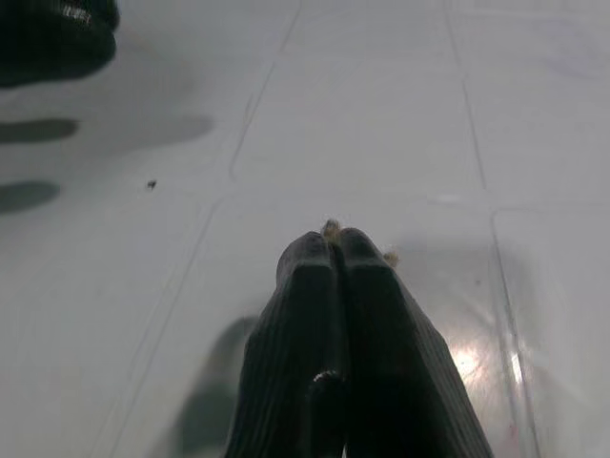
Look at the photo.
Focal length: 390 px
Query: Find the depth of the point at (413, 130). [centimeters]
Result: approximately 18.1 centimeters
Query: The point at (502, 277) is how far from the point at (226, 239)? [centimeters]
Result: approximately 9.5 centimeters
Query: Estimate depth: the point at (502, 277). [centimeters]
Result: approximately 12.9 centimeters
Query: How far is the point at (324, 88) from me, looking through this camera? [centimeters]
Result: approximately 20.2 centimeters
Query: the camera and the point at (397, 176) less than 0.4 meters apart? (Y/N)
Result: Y
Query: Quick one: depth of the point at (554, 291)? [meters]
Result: approximately 0.125 meters
